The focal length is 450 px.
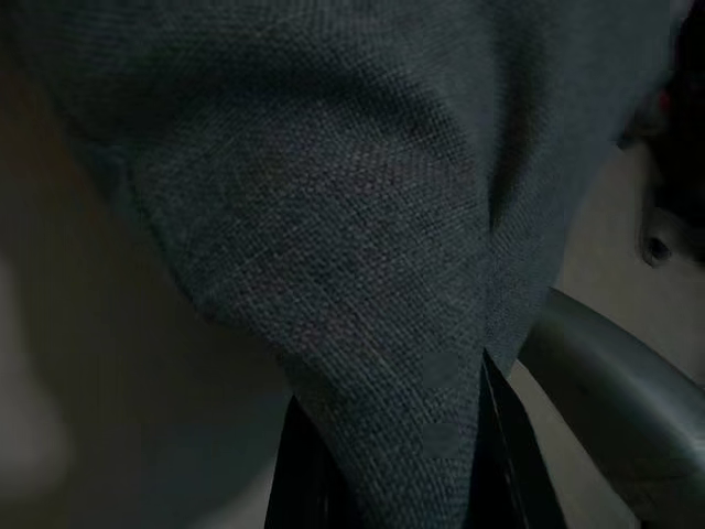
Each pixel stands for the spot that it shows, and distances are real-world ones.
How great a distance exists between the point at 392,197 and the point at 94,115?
47mm

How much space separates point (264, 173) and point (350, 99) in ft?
0.051

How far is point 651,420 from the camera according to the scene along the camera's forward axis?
28.1 centimetres

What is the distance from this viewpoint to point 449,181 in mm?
67

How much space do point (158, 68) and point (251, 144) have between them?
0.016 metres

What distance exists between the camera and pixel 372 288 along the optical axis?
0.059 metres

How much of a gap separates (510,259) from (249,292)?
0.062 meters

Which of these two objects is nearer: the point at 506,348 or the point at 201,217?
the point at 201,217

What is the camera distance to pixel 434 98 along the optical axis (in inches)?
2.53

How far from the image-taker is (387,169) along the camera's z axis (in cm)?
6.2

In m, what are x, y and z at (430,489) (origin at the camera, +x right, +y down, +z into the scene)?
(0.010, 0.030, 0.059)

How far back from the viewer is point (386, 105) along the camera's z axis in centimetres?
6.2

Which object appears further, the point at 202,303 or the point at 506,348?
the point at 506,348

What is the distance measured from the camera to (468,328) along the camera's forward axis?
66 mm

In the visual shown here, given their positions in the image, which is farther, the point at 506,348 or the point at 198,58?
the point at 506,348

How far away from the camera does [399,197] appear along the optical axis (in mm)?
62

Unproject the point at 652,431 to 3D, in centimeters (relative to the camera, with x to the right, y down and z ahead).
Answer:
(18.6, 10.5, 28.0)

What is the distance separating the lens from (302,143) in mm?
61

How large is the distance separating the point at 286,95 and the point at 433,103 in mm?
21

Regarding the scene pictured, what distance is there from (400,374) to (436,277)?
15mm

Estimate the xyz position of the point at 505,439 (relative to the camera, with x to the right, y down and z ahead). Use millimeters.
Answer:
(22, 26, 66)
